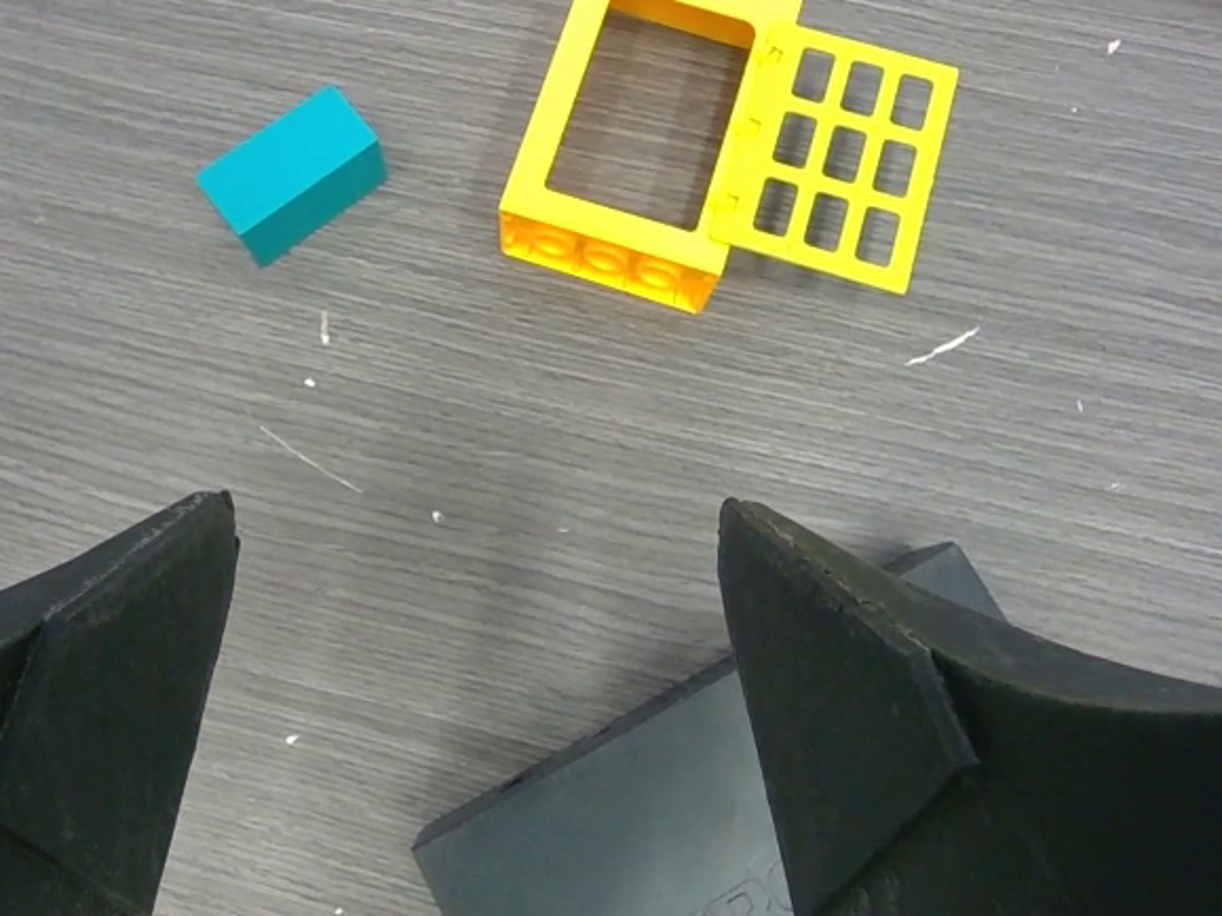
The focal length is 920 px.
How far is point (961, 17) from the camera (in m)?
0.30
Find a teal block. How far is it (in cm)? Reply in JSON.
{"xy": [307, 167], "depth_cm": 26.4}
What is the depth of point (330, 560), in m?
0.26
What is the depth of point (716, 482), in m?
0.26
